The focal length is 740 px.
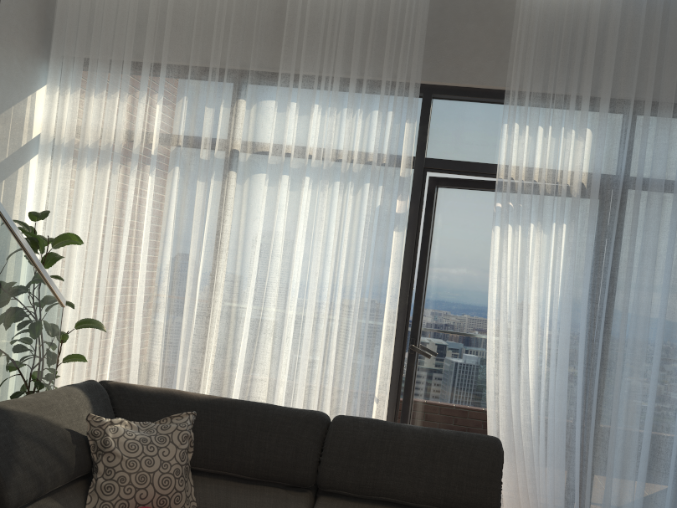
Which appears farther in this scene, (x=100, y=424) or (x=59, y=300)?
(x=59, y=300)

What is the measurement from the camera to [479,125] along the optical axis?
14.8 ft

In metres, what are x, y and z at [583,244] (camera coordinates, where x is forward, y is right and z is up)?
(4.07, 1.35, 0.05)

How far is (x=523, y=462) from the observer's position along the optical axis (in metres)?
3.84

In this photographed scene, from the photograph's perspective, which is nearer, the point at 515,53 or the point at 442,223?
the point at 515,53

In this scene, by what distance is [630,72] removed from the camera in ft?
13.3

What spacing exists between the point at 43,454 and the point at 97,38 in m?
3.09

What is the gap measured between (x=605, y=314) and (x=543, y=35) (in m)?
1.60

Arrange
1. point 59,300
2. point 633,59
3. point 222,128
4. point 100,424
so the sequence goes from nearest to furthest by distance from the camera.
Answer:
point 100,424, point 59,300, point 633,59, point 222,128

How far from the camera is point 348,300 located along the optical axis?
439cm

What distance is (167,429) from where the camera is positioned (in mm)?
2614

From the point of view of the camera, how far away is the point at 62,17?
15.2 feet

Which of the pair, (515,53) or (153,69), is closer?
(515,53)

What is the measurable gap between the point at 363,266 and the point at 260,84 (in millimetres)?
1294

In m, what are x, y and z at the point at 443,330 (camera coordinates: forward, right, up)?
(4.64, 0.66, -0.48)

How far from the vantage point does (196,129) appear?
4.58 metres

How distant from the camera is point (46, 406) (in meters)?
2.47

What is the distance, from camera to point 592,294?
415 centimetres

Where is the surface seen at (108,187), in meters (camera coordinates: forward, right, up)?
(4.63, -1.42, 0.41)

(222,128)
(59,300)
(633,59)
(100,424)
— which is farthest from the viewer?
(222,128)

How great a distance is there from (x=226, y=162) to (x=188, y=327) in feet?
3.31

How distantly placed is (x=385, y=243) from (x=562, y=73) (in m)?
1.36

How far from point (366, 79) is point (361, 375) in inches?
67.4
